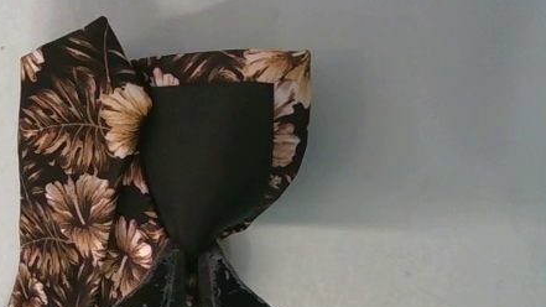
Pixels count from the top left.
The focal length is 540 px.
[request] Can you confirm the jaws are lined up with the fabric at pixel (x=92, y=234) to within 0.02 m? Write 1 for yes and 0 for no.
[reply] 0
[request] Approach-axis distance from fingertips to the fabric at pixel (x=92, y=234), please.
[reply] 11 mm.
